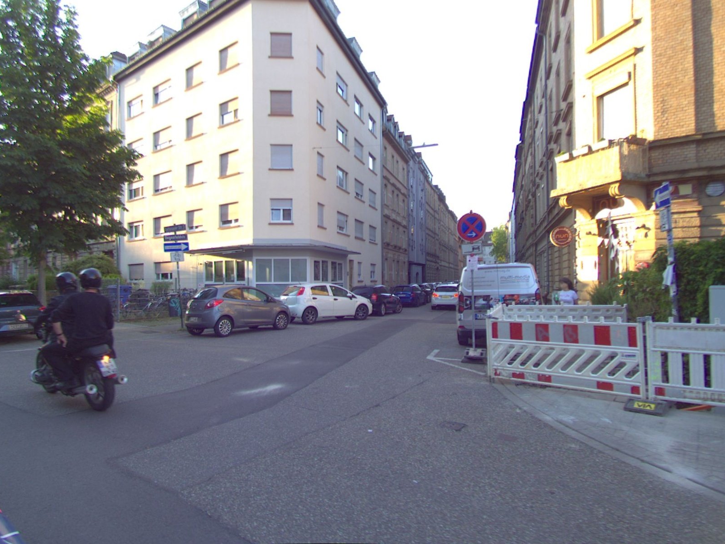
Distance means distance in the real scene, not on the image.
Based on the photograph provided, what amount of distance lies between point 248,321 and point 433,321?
7.68 m

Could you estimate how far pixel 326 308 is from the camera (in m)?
17.0

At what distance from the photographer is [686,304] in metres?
6.70

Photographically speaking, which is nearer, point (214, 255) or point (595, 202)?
point (595, 202)

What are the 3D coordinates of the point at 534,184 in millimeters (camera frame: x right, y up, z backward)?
(12282, 6087, -33354)

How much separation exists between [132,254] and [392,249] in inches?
880

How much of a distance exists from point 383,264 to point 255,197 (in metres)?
17.5

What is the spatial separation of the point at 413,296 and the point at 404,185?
22.8 m

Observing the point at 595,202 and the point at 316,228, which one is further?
the point at 316,228

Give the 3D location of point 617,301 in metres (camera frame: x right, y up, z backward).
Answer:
(5.29, -0.59, -9.82)

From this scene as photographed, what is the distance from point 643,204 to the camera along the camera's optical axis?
13002mm

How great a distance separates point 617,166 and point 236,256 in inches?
694

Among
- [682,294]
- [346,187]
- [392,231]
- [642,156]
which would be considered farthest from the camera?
[392,231]

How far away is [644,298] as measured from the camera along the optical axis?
8.04 meters

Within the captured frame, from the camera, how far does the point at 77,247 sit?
51.9ft

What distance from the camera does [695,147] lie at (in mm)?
12343

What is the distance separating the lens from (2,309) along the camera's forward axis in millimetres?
11477

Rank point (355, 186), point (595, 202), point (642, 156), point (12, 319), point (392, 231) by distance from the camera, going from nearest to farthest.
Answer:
point (12, 319)
point (642, 156)
point (595, 202)
point (355, 186)
point (392, 231)

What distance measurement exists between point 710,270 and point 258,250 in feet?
63.6

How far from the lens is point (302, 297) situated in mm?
16451

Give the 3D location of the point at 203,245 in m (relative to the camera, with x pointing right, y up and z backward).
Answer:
(-9.25, 1.50, -25.65)

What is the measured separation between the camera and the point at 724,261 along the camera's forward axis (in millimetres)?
6374

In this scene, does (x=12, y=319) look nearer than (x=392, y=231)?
Yes
